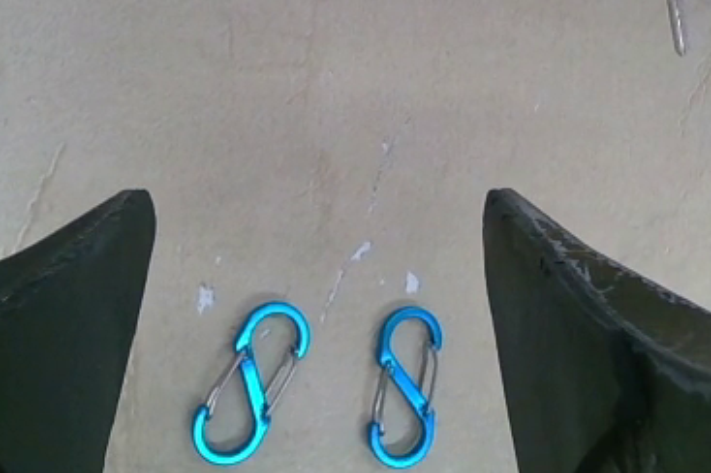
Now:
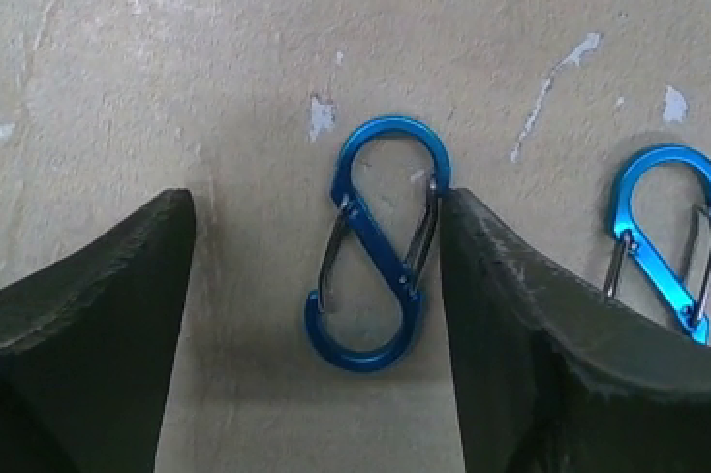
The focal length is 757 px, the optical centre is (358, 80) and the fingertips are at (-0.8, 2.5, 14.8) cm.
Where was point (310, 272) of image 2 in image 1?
[196, 404]
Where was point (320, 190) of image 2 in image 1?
[205, 347]
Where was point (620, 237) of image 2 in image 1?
[384, 365]
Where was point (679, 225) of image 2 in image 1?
[416, 355]
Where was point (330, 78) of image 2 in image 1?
[212, 273]
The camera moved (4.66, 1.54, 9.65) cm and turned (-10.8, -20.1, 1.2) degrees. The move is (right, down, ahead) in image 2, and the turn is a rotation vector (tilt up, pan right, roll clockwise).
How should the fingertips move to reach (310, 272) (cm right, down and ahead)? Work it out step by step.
Match in image 1: (196, 404)
Lens distortion: small
Without the rotation = (196, 404) rotated by (10.8, 20.1, -1.2) degrees = (472, 243)
Shift in x = 472 − 310 = 162 px
Pixels from centre = 472 − 358 = 114 px
Depth = (focal length × move right − pixels from centre × move ahead) / shift = (757 × 4.66 − 114 × 9.65) / 162 = (3527.62 − 1100.1) / 162 = 2427.52 / 162 = 15.0 cm
Right of the camera = (x − centre x) × depth / focal length = (310 − 358) × 15.0 / 757 = -1.0 cm
Down from the camera = (y − centre y) × depth / focal length = (272 − 80) × 15.0 / 757 = 3.8 cm
Offset = (right, down, depth) − fingertips = (-1.0, 3.8, 15.0) − (-0.8, 2.5, 14.8) = (-0.2, 1.3, 0.2) cm
Between the fingers? maybe
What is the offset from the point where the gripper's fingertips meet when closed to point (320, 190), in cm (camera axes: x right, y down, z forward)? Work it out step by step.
Match in image 1: (205, 347)
Lens distortion: small
Without the rotation = (205, 347) rotated by (10.8, 20.1, -1.2) degrees = (479, 193)
Shift in x = 479 − 320 = 159 px
Pixels from centre = 479 − 358 = 121 px
Depth = (focal length × move right − pixels from centre × move ahead) / shift = (757 × 4.66 − 121 × 9.65) / 159 = (3527.62 − 1167.65) / 159 = 2359.97 / 159 = 14.8 cm
Right of the camera = (x − centre x) × depth / focal length = (320 − 358) × 14.8 / 757 = -0.7 cm
Down from the camera = (y − centre y) × depth / focal length = (190 − 80) × 14.8 / 757 = 2.2 cm
Offset = (right, down, depth) − fingertips = (-0.7, 2.2, 14.8) − (-0.8, 2.5, 14.8) = (0.1, -0.3, 0.0) cm
Between the fingers? yes
